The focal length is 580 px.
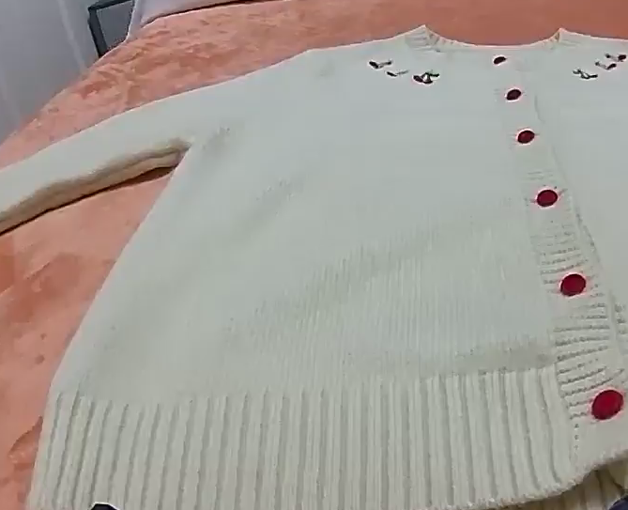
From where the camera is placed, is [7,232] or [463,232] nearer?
[463,232]

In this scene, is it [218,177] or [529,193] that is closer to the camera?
[529,193]

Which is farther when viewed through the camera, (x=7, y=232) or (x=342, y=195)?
(x=7, y=232)

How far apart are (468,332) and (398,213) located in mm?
105

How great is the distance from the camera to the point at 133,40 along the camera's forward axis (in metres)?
0.923

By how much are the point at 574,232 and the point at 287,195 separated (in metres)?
0.174

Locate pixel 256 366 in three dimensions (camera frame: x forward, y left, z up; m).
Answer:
(0.246, 0.025, -0.048)

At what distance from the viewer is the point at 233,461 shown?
0.208 m

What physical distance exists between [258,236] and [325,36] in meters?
0.483

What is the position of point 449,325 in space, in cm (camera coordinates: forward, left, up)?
(24.4, -5.8, -3.0)

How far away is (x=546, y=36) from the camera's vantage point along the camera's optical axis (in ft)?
2.027

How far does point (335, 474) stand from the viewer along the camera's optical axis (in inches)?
7.61

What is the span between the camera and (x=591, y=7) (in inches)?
28.86

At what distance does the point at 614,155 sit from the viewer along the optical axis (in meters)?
0.345

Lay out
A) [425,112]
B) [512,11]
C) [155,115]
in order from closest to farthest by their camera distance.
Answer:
[425,112], [155,115], [512,11]

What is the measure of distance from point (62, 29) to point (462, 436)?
1891mm

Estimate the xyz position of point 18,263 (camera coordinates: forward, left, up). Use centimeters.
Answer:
(38.4, 21.6, 0.0)

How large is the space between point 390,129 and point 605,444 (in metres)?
0.299

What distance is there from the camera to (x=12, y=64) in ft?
4.671

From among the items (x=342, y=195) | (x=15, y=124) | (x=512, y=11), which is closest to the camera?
(x=342, y=195)

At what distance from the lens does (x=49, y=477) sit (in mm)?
200

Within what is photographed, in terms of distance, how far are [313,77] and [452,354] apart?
0.375m

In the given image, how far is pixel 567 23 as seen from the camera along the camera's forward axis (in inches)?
25.96
